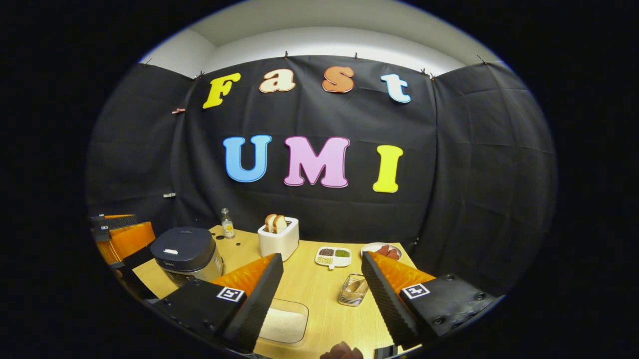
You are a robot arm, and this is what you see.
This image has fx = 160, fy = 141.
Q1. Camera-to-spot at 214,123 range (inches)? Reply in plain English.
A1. From where the picture was taken, the spot at 214,123 is about 31.7 in away.

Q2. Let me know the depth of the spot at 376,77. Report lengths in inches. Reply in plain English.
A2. The distance from the camera to the spot at 376,77 is 31.3 in.

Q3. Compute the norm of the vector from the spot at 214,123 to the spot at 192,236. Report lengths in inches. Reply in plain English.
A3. distance from the spot at 214,123 to the spot at 192,236 is roughly 32.3 in

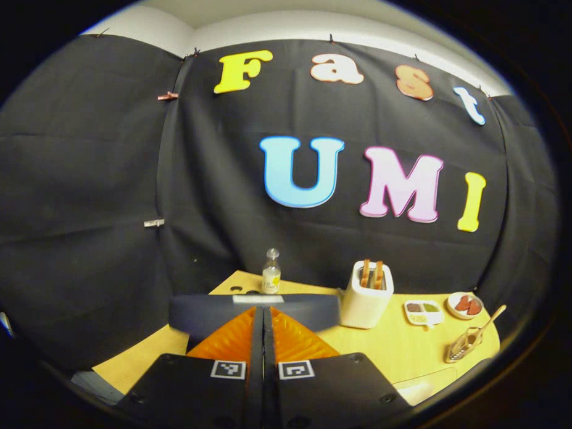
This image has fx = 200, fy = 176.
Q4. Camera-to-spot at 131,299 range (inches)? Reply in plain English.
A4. From where the picture was taken, the spot at 131,299 is about 24.3 in away.

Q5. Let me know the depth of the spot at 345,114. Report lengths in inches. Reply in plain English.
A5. The distance from the camera to the spot at 345,114 is 26.8 in.

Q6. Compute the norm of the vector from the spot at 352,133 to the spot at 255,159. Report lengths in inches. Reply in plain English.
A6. distance from the spot at 352,133 to the spot at 255,159 is roughly 16.5 in

